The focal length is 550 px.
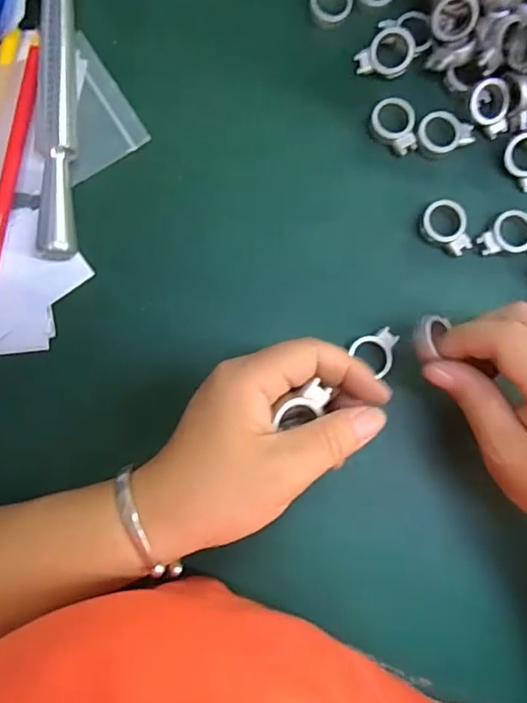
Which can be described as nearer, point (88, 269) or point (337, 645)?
point (337, 645)

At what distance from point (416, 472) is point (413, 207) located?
0.160 metres

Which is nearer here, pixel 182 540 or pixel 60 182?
pixel 182 540

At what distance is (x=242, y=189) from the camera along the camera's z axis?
33.3cm

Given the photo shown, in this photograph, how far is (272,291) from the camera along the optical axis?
33.7 cm

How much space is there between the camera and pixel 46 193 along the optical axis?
1.001 ft

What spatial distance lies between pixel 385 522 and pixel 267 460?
138 millimetres

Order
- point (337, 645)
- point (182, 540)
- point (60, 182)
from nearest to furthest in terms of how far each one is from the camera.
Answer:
point (182, 540)
point (337, 645)
point (60, 182)

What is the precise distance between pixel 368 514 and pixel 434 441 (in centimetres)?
5.9

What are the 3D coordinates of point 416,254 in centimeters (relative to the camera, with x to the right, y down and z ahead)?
(9.3, -5.9, 33.7)

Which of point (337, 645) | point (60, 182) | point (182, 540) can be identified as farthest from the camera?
point (60, 182)

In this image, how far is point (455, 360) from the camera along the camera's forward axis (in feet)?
0.907

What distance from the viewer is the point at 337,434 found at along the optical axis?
0.781 ft

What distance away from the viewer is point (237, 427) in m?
0.229

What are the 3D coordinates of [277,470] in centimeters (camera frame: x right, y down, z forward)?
(0.5, 4.8, 22.3)

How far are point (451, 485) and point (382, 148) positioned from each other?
20.7 cm

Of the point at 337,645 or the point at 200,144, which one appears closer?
the point at 337,645

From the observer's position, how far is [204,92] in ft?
1.101

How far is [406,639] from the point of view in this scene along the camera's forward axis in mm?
316

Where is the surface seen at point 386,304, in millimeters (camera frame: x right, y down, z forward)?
(75, -29, 340)

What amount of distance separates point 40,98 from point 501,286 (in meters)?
0.292

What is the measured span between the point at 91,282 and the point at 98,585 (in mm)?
170

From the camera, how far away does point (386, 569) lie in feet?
1.062
